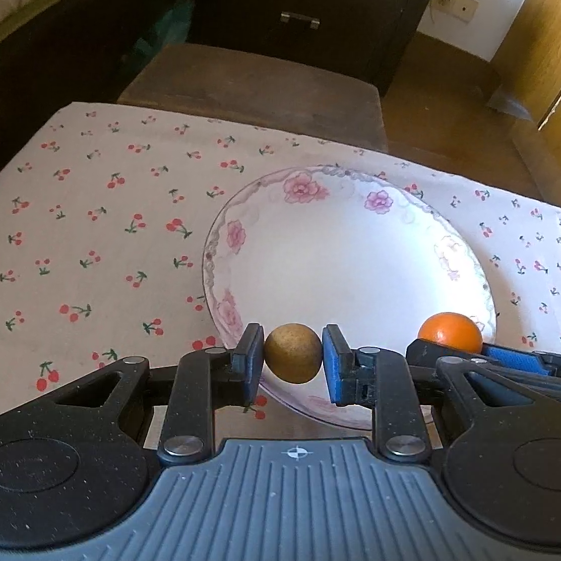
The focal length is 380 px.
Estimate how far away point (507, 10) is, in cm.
99.3
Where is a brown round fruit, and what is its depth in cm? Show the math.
Pixel: (293, 351)
Edges: (293, 323), (293, 383)
Size in pixels = 383 - 323 = 60 px
Actual size: about 2.4 cm
Distance = focal length * actual size / size in pixels = 380 * 2.4 / 60 = 15.2 cm
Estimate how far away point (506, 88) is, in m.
1.080
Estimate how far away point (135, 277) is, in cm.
21.6
